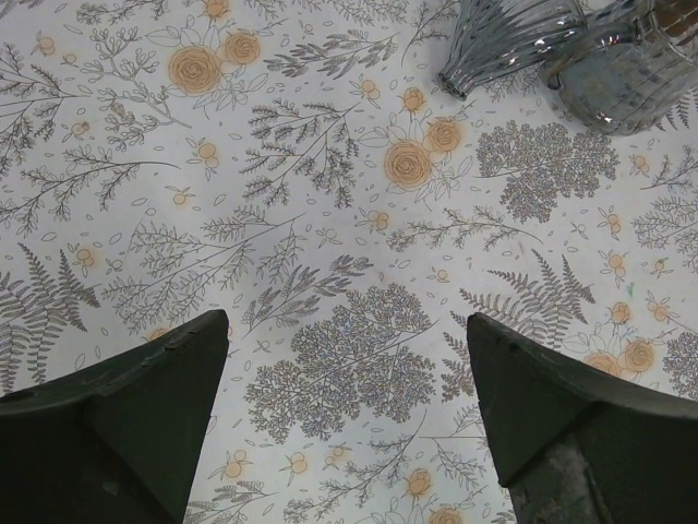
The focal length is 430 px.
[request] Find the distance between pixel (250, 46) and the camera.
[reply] 33.5 cm
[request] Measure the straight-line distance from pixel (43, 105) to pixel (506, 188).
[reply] 36.4 cm
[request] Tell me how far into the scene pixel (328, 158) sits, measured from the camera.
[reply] 33.6 cm
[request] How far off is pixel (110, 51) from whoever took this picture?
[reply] 32.0 cm
